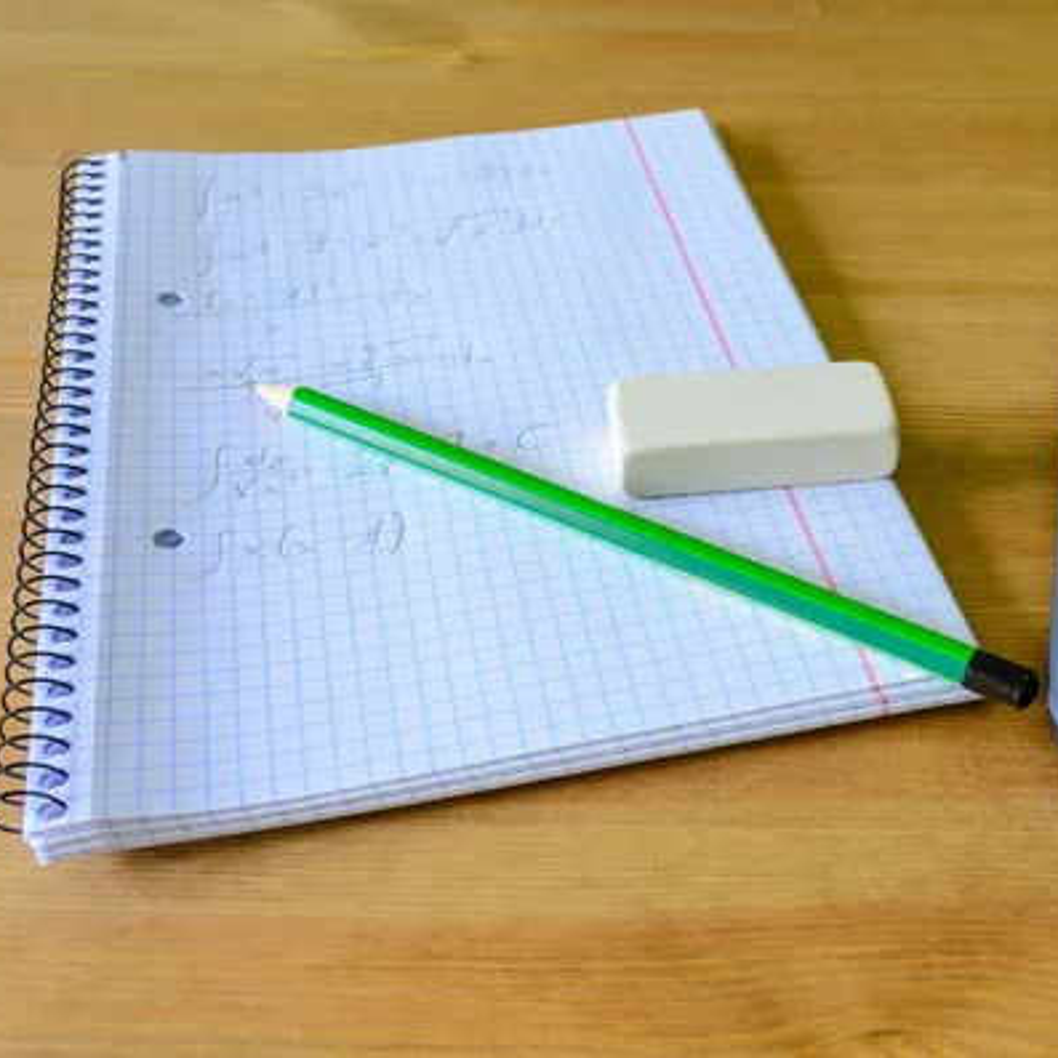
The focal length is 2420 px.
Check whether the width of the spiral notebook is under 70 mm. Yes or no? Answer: no
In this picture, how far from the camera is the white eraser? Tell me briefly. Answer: The distance from the camera to the white eraser is 473 mm.
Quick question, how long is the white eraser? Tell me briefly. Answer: In the real world, the longest dimension of the white eraser is about 55 mm.
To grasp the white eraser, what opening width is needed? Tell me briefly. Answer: The white eraser has a width of 23 mm.
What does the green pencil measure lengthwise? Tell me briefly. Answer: Measured along its longest side, the green pencil is about 158 mm.
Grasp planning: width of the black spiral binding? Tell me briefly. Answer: For the black spiral binding, the width is 10 mm.
